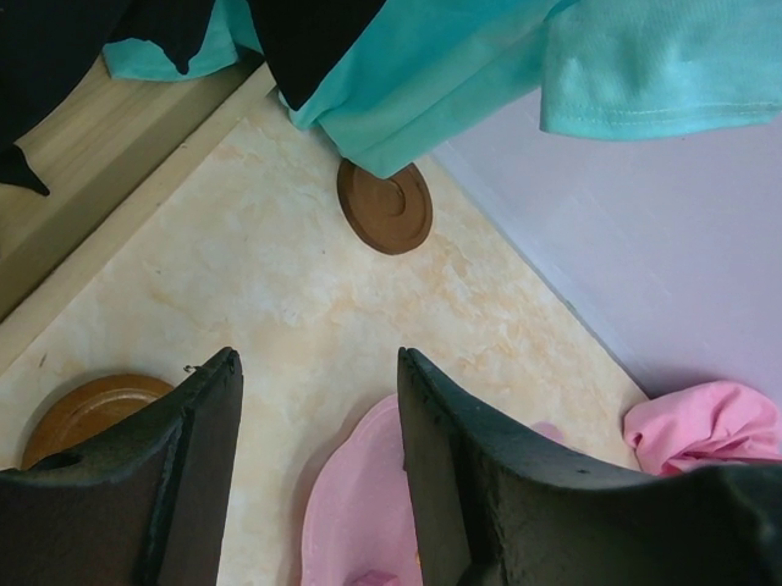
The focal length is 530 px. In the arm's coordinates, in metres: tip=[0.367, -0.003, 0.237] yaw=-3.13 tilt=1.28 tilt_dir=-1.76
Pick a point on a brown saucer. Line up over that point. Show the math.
Brown saucer: pixel (103, 402)
Where the gripper would land: (116, 427)
Gap right in the image ~ -0.012 m
Gap up in the image ~ 0.012 m
Image right, in the arm's axes = (cos(yaw), sin(yaw)) = (cos(-3.13), sin(-3.13)) = (-1.000, -0.012)
Image up, in the arm's axes = (-sin(yaw), cos(yaw)) = (0.012, -1.000)
Move = gap right * image right + gap up * image up = -0.012 * (-1.000, -0.012) + 0.012 * (0.012, -1.000) = (0.012, -0.012) m
Goal = tip + move = (0.367, -0.003) + (0.012, -0.012) = (0.379, -0.015) m
Length of the move = sqrt(0.012**2 + (-0.012)**2) = 0.017 m
Lined up to begin with (within 0.02 m)? 0.017 < 0.02, so yes
